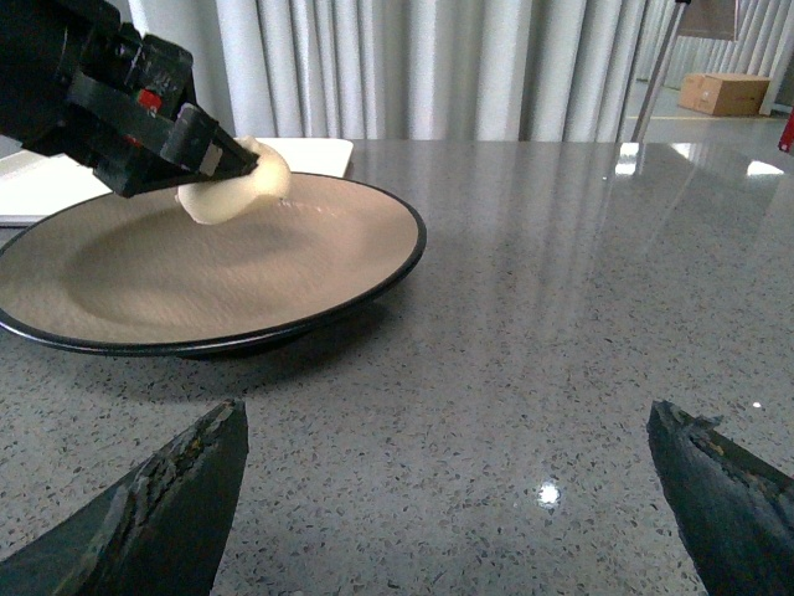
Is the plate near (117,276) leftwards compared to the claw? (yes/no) Yes
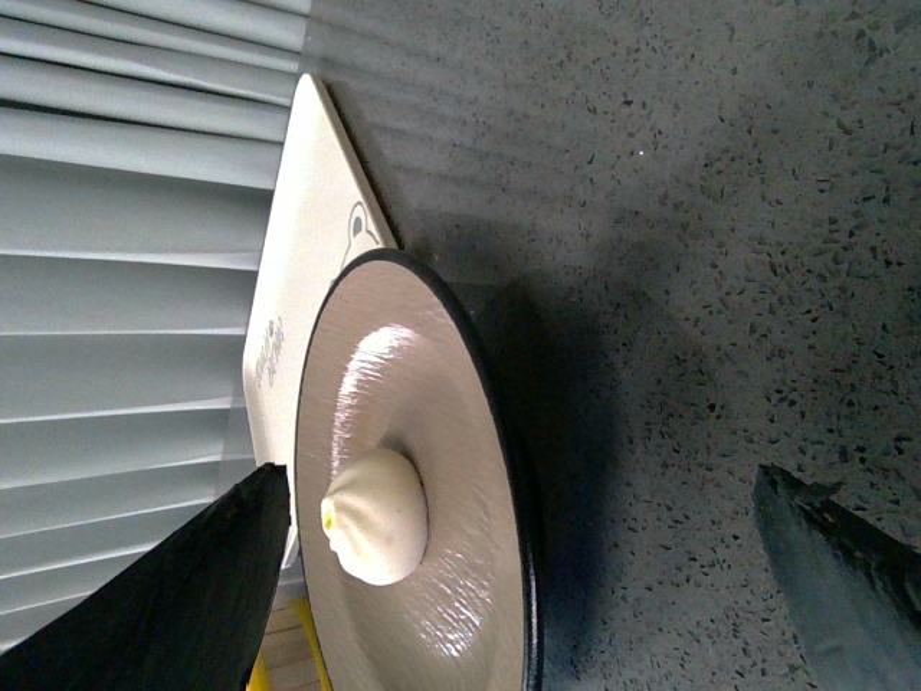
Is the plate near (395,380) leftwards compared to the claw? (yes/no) Yes
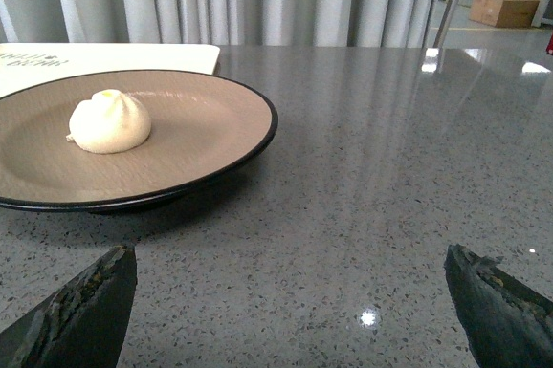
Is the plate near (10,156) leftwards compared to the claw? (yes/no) Yes
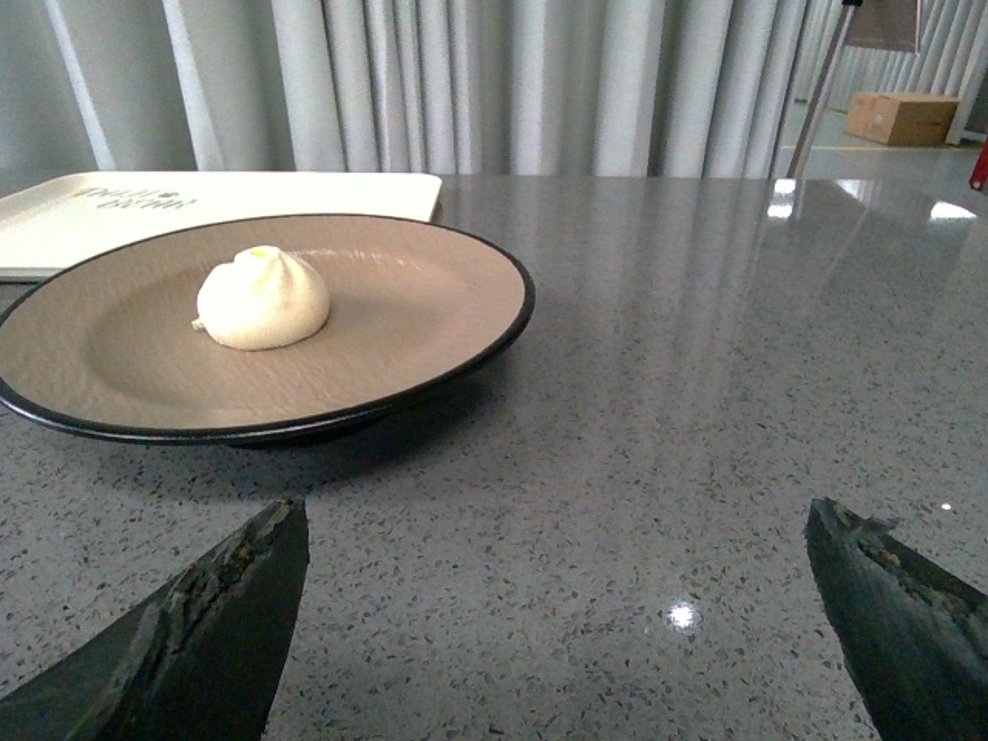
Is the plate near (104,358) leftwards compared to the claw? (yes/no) Yes
